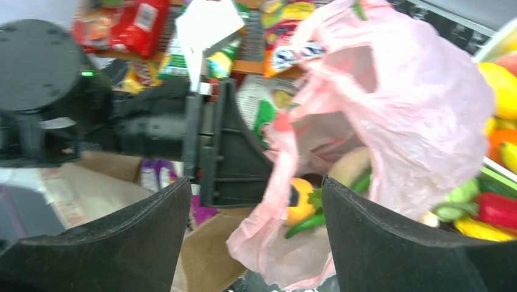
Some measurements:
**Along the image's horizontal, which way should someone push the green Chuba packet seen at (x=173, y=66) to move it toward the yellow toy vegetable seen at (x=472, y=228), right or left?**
right

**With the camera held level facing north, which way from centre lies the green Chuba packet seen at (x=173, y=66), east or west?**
west

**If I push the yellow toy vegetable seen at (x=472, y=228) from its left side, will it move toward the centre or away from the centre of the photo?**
away from the centre

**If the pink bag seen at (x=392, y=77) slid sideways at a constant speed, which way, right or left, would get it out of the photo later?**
left

